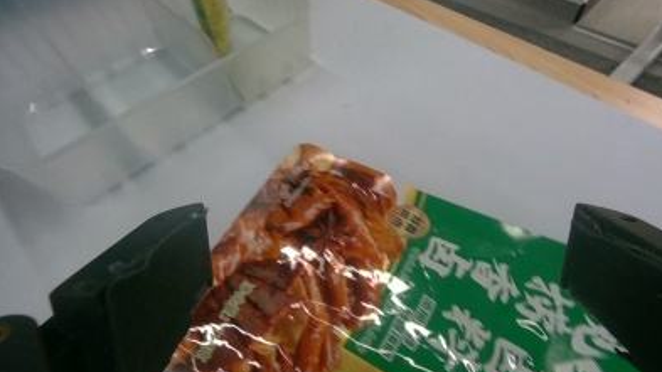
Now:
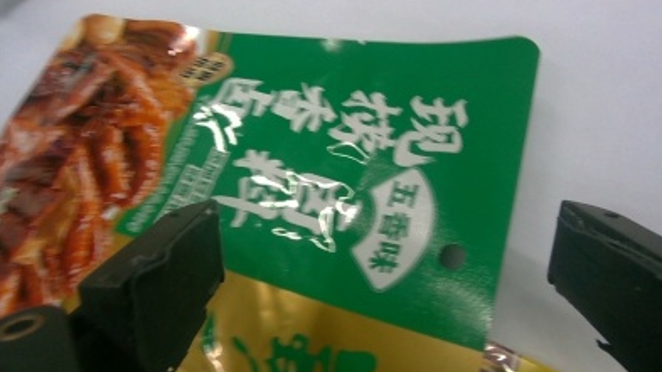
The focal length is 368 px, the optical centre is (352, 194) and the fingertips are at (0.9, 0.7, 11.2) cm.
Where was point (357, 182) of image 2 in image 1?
[542, 356]
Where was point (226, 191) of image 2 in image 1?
[438, 337]
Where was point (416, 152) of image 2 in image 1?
[591, 345]
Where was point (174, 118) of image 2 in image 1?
[390, 261]
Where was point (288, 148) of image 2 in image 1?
[486, 312]
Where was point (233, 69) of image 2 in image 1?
[430, 227]
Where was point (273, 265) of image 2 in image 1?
out of view
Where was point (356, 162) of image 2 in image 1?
[540, 338]
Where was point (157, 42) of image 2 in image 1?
[366, 185]
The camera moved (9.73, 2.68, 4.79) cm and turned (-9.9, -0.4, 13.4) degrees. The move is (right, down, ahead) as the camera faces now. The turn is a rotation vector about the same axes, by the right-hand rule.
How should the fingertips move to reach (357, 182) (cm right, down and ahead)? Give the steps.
Match in image 1: (542, 356)
Lens distortion: small
With the camera's turn undone = (542, 356) rotated by (9.9, 0.4, -13.4) degrees = (560, 240)
Parallax in x = 560 - 357 = 203 px
Pixels from centre = 560 - 352 = 208 px
Depth = (focal length · move right - pixels from centre · move ahead) / parallax = (368 · 9.73 - 208 · 4.79) / 203 = (3580.64 - 996.32) / 203 = 2584.32 / 203 = 12.7 cm
Right of the camera = (x - centre x) · depth / focal length = (357 - 352) · 12.7 / 368 = 0.2 cm
Down from the camera = (y - centre y) · depth / focal length = (182 - 194) · 12.7 / 368 = -0.4 cm
Offset = (right, down, depth) - fingertips = (0.2, -0.4, 12.7) - (0.9, 0.7, 11.2) = (-0.7, -1.1, 1.5) cm
Between the fingers? no
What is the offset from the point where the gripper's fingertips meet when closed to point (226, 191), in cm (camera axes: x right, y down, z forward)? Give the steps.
Match in image 1: (438, 337)
Lens distortion: small
With the camera's turn undone = (438, 337) rotated by (9.9, 0.4, -13.4) degrees = (459, 246)
Parallax in x = 459 - 226 = 233 px
Pixels from centre = 459 - 352 = 107 px
Depth = (focal length · move right - pixels from centre · move ahead) / parallax = (368 · 9.73 - 107 · 4.79) / 233 = (3580.64 - 512.53) / 233 = 3068.11 / 233 = 13.2 cm
Right of the camera = (x - centre x) · depth / focal length = (226 - 352) · 13.2 / 368 = -4.5 cm
Down from the camera = (y - centre y) · depth / focal length = (191 - 194) · 13.2 / 368 = -0.1 cm
Offset = (right, down, depth) - fingertips = (-4.5, -0.1, 13.2) - (0.9, 0.7, 11.2) = (-5.4, -0.8, 2.0) cm
Between the fingers? no
